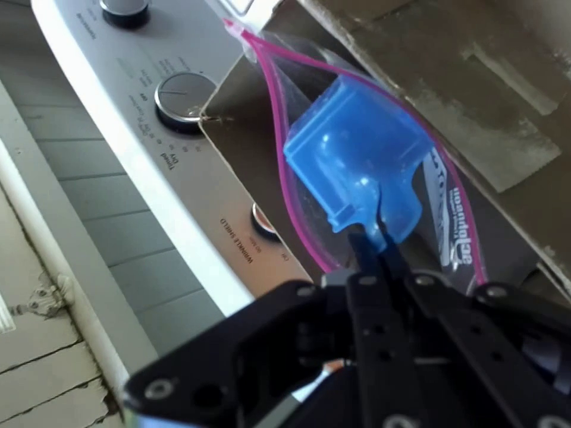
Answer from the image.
The scene depth at the point at (564,111) is 0.234 m.
Seen from the camera, the point at (41,237) lies at a depth of 0.571 m.
The round knob @ (184,97) sits 0.440 m from the camera.
